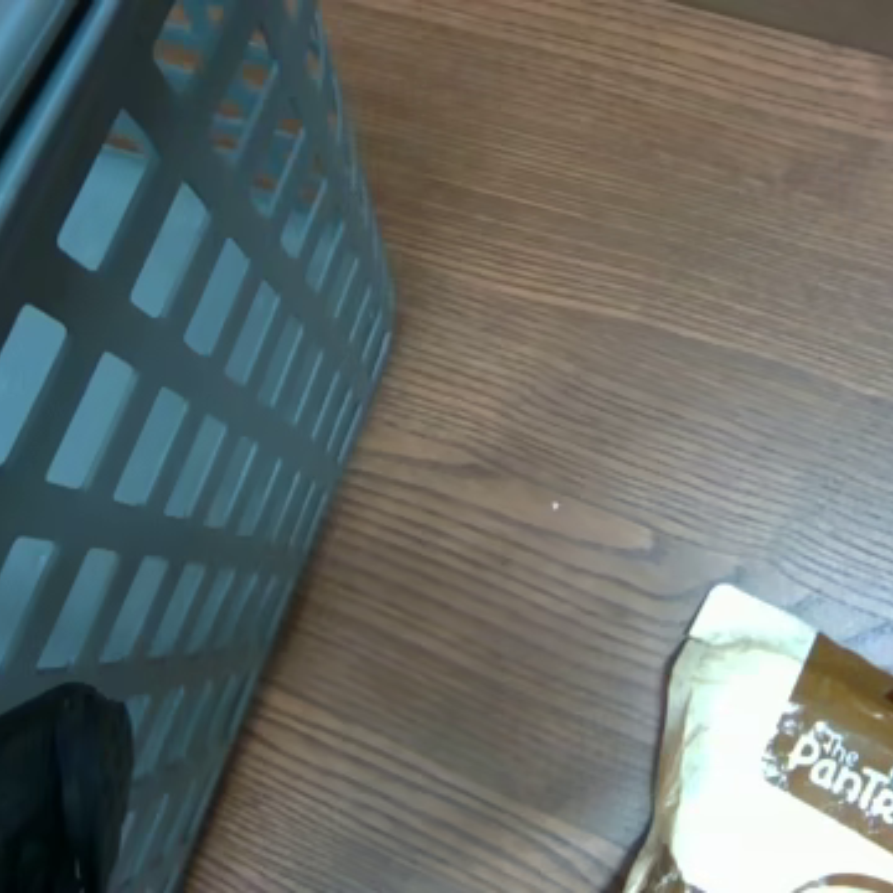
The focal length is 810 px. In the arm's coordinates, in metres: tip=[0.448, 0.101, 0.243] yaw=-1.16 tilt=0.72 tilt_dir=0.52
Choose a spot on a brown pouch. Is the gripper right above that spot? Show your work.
Brown pouch: at (780, 819)
Where the gripper would land: (556, 683)
Gap right in the picture ≈ 0.080 m
Gap up in the picture ≈ -0.046 m
Picture right, in the arm's axes = (cos(yaw), sin(yaw)) = (cos(-1.16), sin(-1.16)) = (0.399, -0.917)
Picture up, in the arm's axes = (-sin(yaw), cos(yaw)) = (0.917, 0.399)
Move = gap right * picture right + gap up * picture up = 0.080 * (0.399, -0.917) + (-0.046) * (0.917, 0.399) = (-0.010, -0.092) m
Goal = tip + move = (0.448, 0.101) + (-0.010, -0.092) = (0.438, 0.009) m
Length of the move = sqrt((-0.010)^2 + (-0.092)^2) = 0.093 m
Lined up (within 0.02 m)? 0.093 >= 0.02, so no
